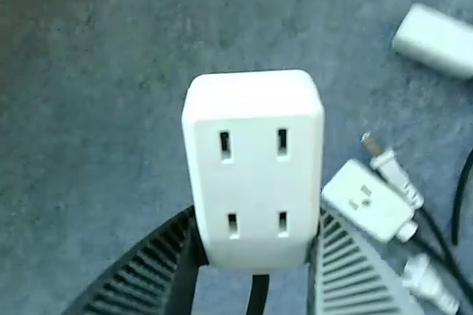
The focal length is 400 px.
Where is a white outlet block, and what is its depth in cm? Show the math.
Pixel: (254, 160)
Edges: (190, 175), (320, 168)
Apparent size = sqrt((320 - 190)^2 + (175 - 168)^2) = 130 px
Physical size: about 3.4 cm
Depth = focal length * physical size / apparent size = 400 * 3.4 / 130 = 10.5 cm
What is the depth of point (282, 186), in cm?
10.6
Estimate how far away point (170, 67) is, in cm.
28.3
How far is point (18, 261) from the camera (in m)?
0.348
